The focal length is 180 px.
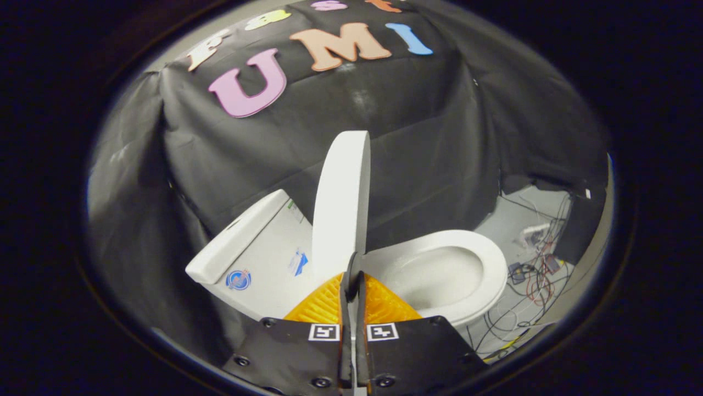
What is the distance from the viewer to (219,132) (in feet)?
1.598

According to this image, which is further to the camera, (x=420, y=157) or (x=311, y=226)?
(x=420, y=157)

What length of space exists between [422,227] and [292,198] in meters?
0.593

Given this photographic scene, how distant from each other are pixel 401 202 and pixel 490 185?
1.974 ft

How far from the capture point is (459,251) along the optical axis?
402mm

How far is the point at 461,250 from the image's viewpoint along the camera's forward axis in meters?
0.398

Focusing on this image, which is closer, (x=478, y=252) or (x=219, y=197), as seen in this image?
(x=478, y=252)

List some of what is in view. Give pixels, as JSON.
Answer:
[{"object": "white toilet lid", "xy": [340, 203]}]

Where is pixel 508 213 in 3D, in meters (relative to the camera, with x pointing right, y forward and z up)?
(0.951, 0.826, -0.060)

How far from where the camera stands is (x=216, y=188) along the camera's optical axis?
550 millimetres

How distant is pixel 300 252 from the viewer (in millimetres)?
402

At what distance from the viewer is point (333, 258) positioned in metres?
0.128

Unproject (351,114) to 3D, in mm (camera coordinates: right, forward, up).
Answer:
(-17, 584, 381)

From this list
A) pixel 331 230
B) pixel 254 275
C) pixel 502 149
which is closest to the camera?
pixel 331 230

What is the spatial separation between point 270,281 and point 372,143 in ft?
1.985

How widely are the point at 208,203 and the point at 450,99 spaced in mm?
1203

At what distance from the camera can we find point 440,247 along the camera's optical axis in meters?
0.423

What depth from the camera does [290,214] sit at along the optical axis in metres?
0.439
